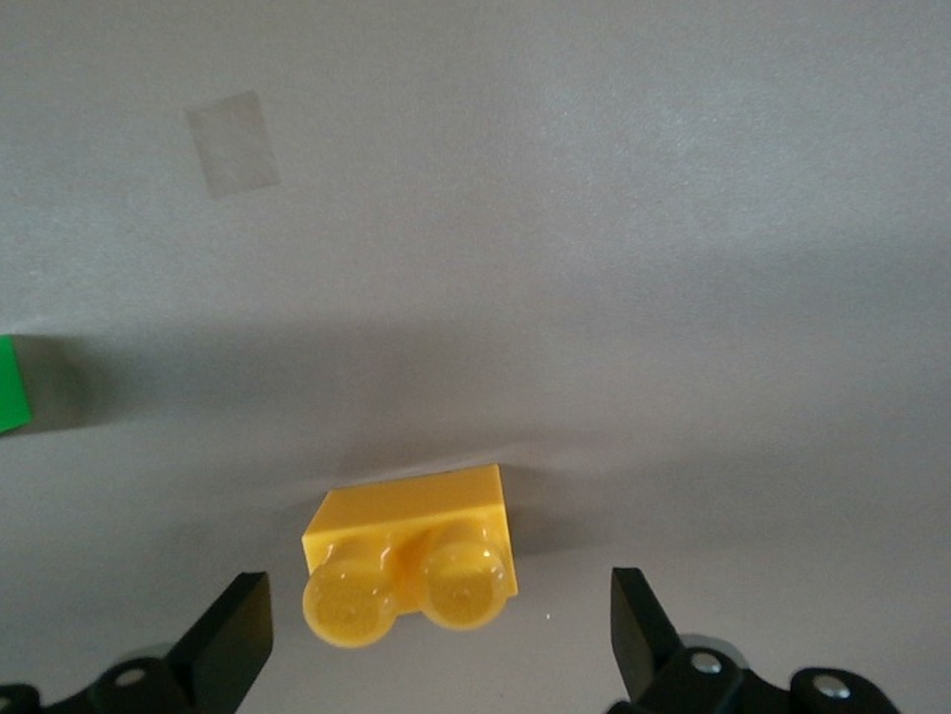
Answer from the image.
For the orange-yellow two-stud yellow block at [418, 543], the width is 58 millimeters.
